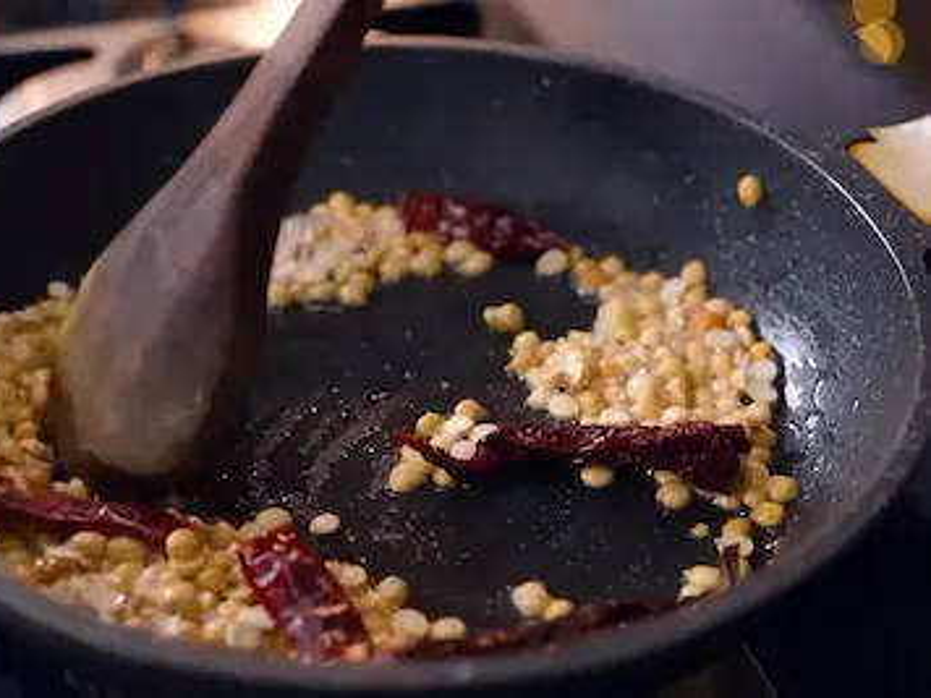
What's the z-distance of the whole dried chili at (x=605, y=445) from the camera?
489 millimeters

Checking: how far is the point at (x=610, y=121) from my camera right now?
541 millimeters

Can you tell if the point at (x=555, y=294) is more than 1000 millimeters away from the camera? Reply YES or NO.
NO

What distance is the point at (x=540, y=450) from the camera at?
491 millimeters

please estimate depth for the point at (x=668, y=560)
474 millimeters

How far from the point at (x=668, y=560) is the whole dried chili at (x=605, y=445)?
27 millimeters

